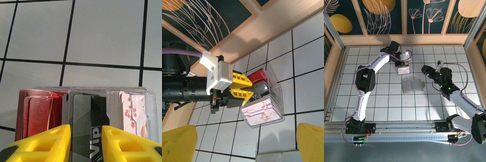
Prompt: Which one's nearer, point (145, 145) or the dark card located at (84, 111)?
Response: Pretty sure it's point (145, 145).

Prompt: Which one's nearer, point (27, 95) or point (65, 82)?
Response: Pretty sure it's point (27, 95).

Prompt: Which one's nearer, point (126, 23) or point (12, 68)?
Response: Pretty sure it's point (126, 23).

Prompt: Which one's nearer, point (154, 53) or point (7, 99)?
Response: Pretty sure it's point (154, 53).

